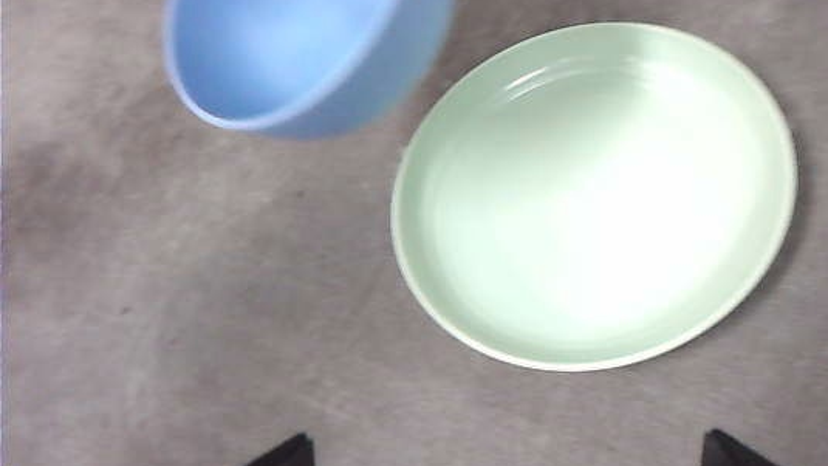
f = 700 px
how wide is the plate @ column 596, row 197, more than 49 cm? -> no
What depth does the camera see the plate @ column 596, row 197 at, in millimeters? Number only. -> 367
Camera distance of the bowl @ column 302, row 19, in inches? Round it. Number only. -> 13
